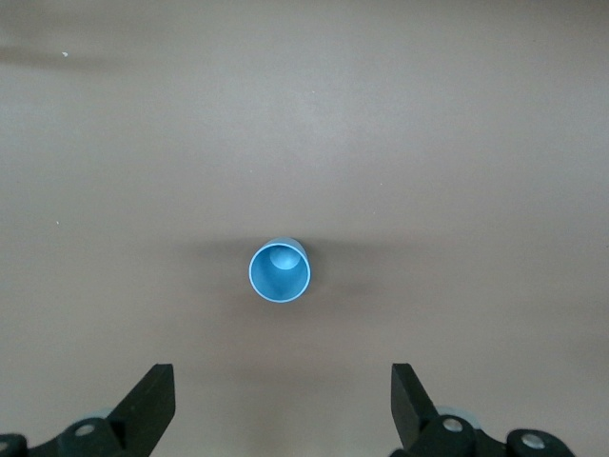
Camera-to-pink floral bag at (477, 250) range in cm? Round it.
I can't see the pink floral bag here.
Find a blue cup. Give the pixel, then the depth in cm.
(280, 273), 56 cm
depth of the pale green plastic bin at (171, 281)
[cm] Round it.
I can't answer that: there isn't a pale green plastic bin in the photo.
